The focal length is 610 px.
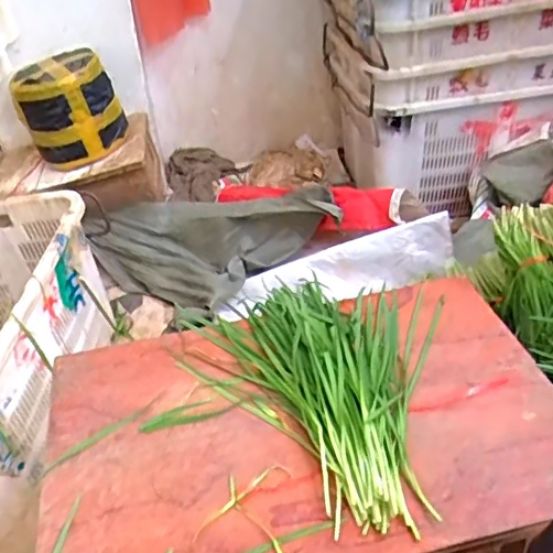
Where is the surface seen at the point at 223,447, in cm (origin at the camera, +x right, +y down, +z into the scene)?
(-6.1, 19.4, 69.9)

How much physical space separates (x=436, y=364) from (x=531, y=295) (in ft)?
1.304

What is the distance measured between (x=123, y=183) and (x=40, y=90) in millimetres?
289

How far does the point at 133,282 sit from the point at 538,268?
36.97 inches

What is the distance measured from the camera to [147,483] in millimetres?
676

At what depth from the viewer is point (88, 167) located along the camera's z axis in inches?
60.75

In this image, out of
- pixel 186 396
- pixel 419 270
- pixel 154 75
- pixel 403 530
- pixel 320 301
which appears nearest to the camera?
pixel 403 530

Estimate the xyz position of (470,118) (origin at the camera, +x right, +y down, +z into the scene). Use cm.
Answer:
(49.7, -40.5, 157.2)

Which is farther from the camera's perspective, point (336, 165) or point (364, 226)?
point (336, 165)

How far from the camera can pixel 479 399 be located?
73.1cm

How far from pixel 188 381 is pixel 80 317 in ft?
1.685

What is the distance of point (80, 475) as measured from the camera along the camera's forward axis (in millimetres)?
690

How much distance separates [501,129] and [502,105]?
0.079 m

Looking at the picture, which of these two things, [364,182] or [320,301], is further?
[364,182]

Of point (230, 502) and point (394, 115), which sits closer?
point (230, 502)

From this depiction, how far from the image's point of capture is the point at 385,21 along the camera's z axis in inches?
58.72

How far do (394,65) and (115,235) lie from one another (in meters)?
0.817

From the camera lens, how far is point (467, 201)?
167.3cm

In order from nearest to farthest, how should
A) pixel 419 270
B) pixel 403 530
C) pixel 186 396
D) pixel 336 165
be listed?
pixel 403 530 → pixel 186 396 → pixel 419 270 → pixel 336 165

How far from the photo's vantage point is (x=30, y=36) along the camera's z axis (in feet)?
5.640

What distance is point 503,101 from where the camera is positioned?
1.534 m

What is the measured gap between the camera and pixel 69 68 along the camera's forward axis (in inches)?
58.48

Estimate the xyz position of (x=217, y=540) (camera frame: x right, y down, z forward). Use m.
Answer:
(-0.058, 0.261, 0.611)
